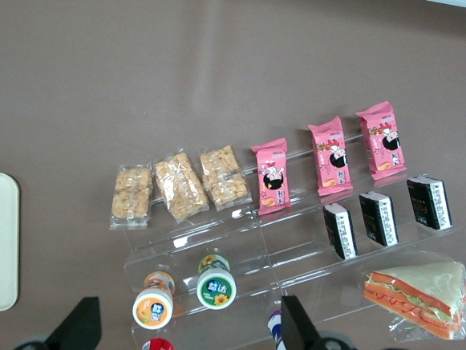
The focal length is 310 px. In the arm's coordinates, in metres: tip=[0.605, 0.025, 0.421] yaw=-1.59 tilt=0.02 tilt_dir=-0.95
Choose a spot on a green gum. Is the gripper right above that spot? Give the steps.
Green gum: pixel (216, 286)
Spot straight below the gripper: (205, 198)
Offset right in the image ~ 0.014 m
Offset up in the image ~ -0.110 m
Image right, in the arm's axes = (cos(yaw), sin(yaw)) = (cos(-1.59), sin(-1.59)) = (-0.019, -1.000)
Image up, in the arm's axes = (-sin(yaw), cos(yaw)) = (1.000, -0.019)
Move = offset right * image right + offset up * image up = 0.014 * (-0.019, -1.000) + (-0.110) * (1.000, -0.019) = (-0.110, -0.012) m
New position = tip + move = (0.605, 0.025) + (-0.110, -0.012) = (0.495, 0.013) m
Distance to move = sqrt((-0.110)**2 + (-0.012)**2) = 0.111 m
Lined up (within 0.02 m)? 0.111 >= 0.02, so no
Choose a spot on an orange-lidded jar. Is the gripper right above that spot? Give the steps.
Orange-lidded jar: pixel (152, 309)
Spot straight below the gripper: (205, 198)
Offset right in the image ~ -0.074 m
Offset up in the image ~ -0.138 m
Image right, in the arm's axes = (cos(yaw), sin(yaw)) = (cos(-1.59), sin(-1.59)) = (-0.019, -1.000)
Image up, in the arm's axes = (-sin(yaw), cos(yaw)) = (1.000, -0.019)
Move = offset right * image right + offset up * image up = -0.074 * (-0.019, -1.000) + (-0.138) * (1.000, -0.019) = (-0.137, 0.077) m
New position = tip + move = (0.605, 0.025) + (-0.137, 0.077) = (0.468, 0.102) m
Distance to move = sqrt((-0.137)**2 + 0.077**2) = 0.157 m
Lined up (within 0.02 m)? 0.157 >= 0.02, so no
